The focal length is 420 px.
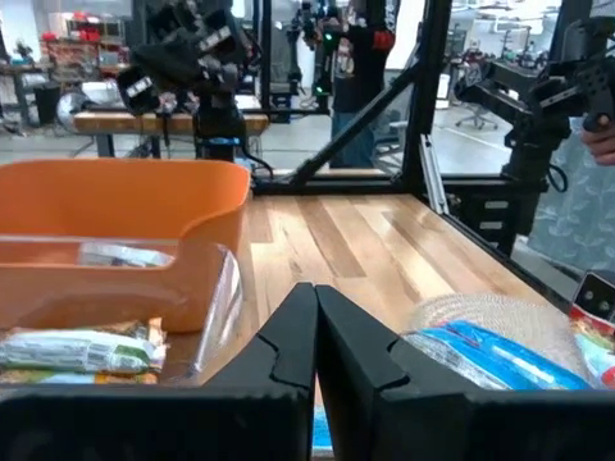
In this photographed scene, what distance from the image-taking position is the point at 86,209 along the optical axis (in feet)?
1.582

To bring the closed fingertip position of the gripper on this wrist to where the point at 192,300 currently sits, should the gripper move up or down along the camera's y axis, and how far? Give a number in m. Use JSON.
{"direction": "down", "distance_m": 0.040}

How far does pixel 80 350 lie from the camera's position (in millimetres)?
284

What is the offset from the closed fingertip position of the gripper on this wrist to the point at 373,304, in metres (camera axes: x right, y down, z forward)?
(0.065, 0.057, 0.329)

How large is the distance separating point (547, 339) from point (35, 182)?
1.848 ft

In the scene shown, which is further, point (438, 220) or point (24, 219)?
point (438, 220)

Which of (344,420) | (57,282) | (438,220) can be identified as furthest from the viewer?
(438,220)

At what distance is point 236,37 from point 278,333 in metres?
0.508

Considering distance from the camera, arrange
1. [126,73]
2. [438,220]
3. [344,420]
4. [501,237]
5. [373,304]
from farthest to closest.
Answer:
[501,237] → [438,220] → [126,73] → [373,304] → [344,420]

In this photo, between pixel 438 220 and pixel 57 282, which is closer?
pixel 57 282

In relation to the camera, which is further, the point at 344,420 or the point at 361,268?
the point at 361,268

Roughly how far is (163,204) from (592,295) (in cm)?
46.1

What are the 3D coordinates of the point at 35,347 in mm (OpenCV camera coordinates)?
(-199, 86, 288)

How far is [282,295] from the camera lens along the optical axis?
444 mm

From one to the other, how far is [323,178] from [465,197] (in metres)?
0.305

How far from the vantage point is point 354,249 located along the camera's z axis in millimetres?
566

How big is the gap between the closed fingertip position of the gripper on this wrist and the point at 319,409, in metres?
0.204

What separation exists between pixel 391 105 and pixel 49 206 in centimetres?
60.2

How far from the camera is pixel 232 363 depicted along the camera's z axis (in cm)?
6.4

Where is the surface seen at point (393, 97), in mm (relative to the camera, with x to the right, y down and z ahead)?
(161, -248, 788)

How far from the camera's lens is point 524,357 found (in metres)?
0.321

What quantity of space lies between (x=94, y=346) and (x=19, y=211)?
264mm

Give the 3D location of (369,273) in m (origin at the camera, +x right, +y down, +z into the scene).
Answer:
(0.073, 0.051, 0.500)

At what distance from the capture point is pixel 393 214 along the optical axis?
70.5 centimetres

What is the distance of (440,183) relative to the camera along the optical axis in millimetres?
747

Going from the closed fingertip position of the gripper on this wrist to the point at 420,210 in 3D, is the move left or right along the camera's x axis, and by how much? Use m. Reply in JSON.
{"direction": "right", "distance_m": 0.192}

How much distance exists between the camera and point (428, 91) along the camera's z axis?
0.782 m
